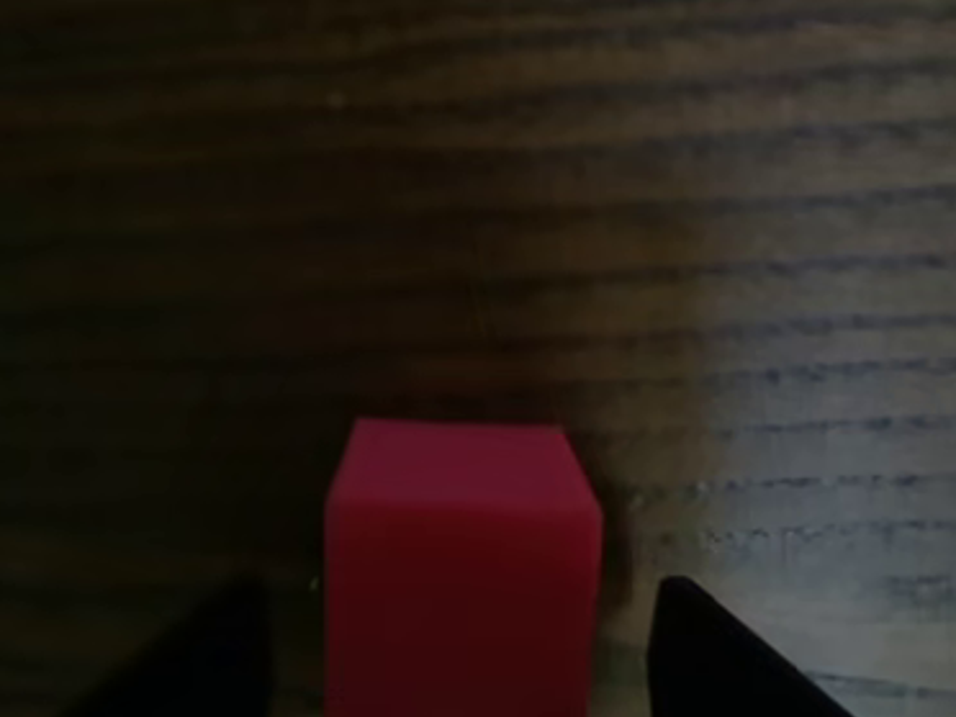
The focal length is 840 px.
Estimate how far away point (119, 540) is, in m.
0.104
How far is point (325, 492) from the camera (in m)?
0.103
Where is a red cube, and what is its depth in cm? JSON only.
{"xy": [463, 525], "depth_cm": 7.8}
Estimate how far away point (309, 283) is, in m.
0.100
